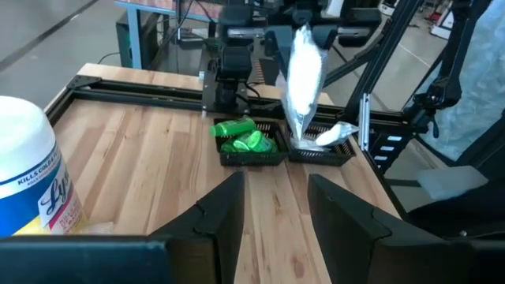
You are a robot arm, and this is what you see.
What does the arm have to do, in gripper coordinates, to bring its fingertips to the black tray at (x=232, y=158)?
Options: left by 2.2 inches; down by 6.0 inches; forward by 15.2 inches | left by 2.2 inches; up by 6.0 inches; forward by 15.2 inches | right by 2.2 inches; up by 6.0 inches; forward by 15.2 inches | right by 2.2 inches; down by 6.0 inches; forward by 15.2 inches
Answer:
left by 2.2 inches; down by 6.0 inches; forward by 15.2 inches
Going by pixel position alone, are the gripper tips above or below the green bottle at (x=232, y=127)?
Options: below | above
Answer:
below
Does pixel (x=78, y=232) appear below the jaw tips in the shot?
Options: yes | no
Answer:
yes
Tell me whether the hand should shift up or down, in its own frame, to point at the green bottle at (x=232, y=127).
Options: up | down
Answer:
down
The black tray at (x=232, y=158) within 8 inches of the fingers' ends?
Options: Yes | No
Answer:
No
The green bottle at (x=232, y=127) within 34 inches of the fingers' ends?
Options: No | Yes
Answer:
Yes
